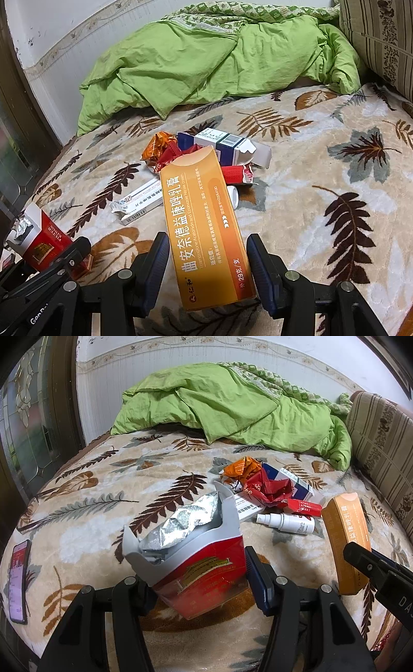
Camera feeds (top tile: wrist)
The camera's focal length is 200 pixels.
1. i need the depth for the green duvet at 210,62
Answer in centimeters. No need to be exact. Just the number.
52
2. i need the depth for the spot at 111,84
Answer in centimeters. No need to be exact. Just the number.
57
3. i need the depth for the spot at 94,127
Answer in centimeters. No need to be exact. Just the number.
68
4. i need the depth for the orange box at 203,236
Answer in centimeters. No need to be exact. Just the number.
11
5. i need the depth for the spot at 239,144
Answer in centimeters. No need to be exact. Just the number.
27
